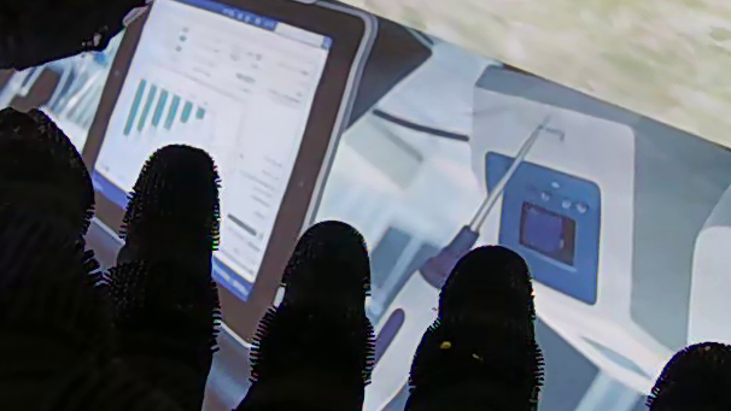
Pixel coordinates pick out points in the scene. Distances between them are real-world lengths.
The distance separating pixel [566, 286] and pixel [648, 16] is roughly 12.2 inches.
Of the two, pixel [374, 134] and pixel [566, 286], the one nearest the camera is pixel [566, 286].
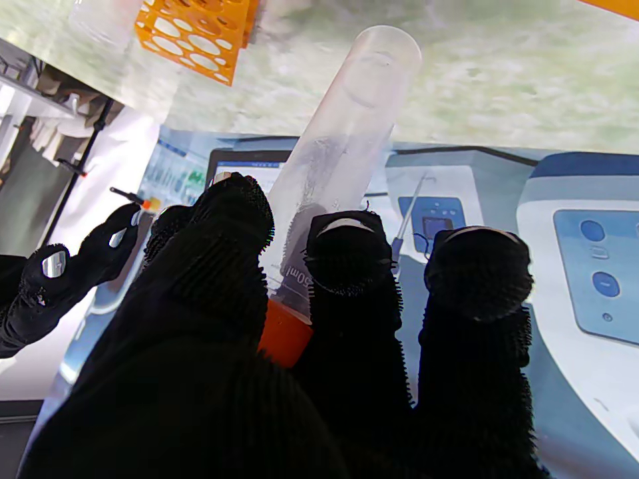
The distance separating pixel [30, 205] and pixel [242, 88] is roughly 58.4 inches.
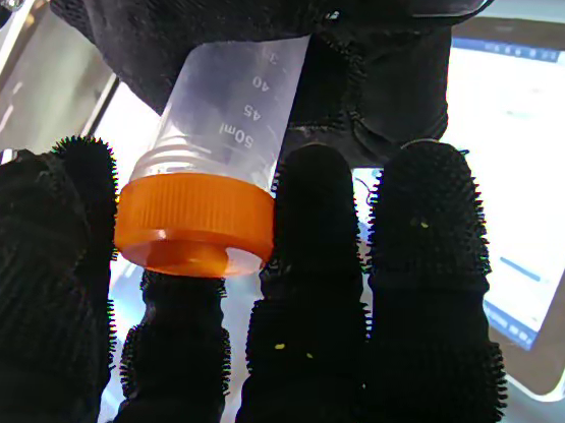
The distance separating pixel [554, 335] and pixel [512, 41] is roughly 14.5 inches.
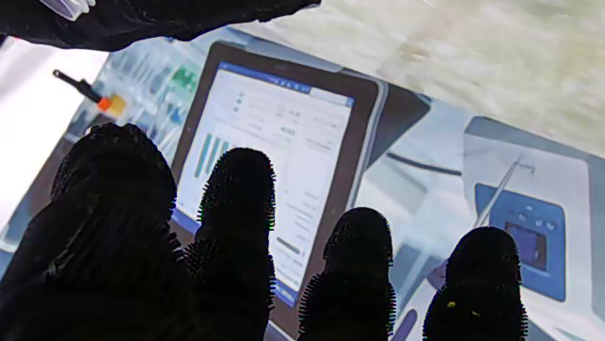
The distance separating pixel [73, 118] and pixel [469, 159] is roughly 31.4 inches.
